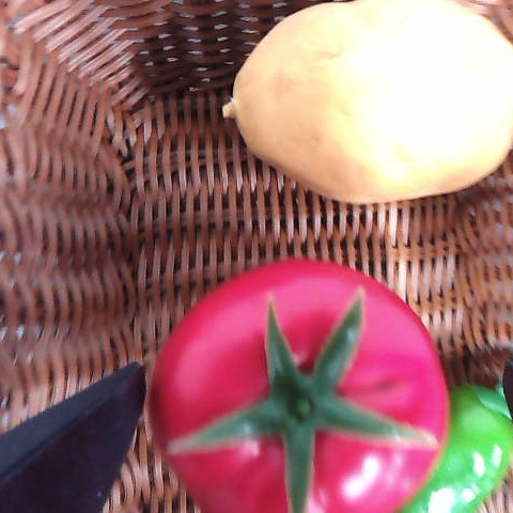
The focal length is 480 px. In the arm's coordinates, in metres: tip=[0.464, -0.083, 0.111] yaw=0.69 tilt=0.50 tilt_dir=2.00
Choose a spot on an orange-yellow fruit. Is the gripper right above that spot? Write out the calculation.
Orange-yellow fruit: at (388, 96)
Going straight down, the gripper lands at: (330, 373)
Gap right in the image: about 0.017 m
Gap up in the image: about 0.075 m
Image right, in the arm's axes = (cos(yaw), sin(yaw)) = (cos(0.69), sin(0.69)) = (0.771, 0.637)
Image up, in the arm's axes = (-sin(yaw), cos(yaw)) = (-0.637, 0.771)
Move = gap right * image right + gap up * image up = 0.017 * (0.771, 0.637) + 0.075 * (-0.637, 0.771) = (-0.035, 0.069) m
Target = tip + move = (0.464, -0.083) + (-0.035, 0.069) = (0.429, -0.014) m
Length of the move = sqrt((-0.035)^2 + 0.069^2) = 0.077 m
Lined up (within 0.02 m)? 0.077 >= 0.02, so no
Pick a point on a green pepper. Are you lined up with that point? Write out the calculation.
Green pepper: at (468, 453)
Going straight down, the gripper lands at: (330, 373)
Gap right in the image: about 0.052 m
Gap up in the image: about -0.031 m
Image right, in the arm's axes = (cos(yaw), sin(yaw)) = (cos(0.69), sin(0.69)) = (0.771, 0.637)
Image up, in the arm's axes = (-sin(yaw), cos(yaw)) = (-0.637, 0.771)
Move = gap right * image right + gap up * image up = 0.052 * (0.771, 0.637) + (-0.031) * (-0.637, 0.771) = (0.060, 0.009) m
Target = tip + move = (0.464, -0.083) + (0.060, 0.009) = (0.524, -0.074) m
Length of the move = sqrt(0.060^2 + 0.009^2) = 0.061 m
Lined up (within 0.02 m)? 0.061 >= 0.02, so no
